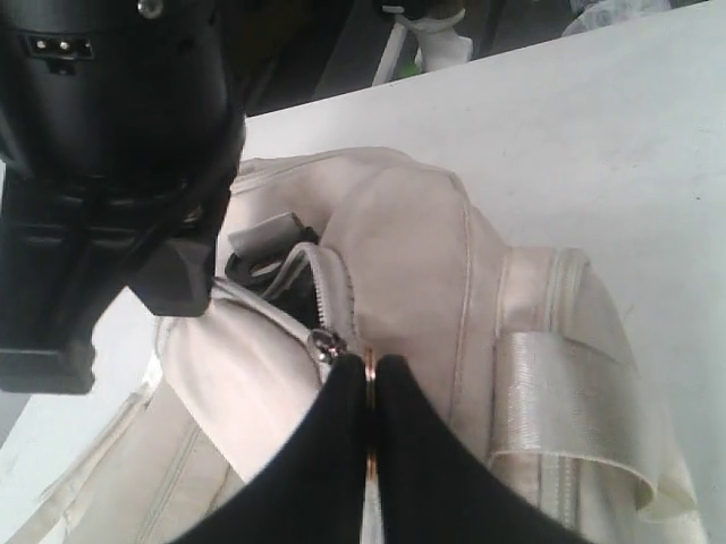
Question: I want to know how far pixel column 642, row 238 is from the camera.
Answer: The camera is 13.8 inches from pixel column 642, row 238.

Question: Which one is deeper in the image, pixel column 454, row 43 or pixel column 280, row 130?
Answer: Pixel column 454, row 43, I'd say.

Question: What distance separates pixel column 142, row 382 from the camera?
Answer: Roughly 20.7 inches from the viewpoint.

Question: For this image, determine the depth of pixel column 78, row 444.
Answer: Its depth is about 20.9 inches.

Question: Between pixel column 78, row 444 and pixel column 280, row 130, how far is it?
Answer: Roughly 15.4 inches.

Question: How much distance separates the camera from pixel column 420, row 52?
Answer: I'd say 68.3 inches.

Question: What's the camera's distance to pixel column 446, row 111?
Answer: Looks like 20.6 inches.

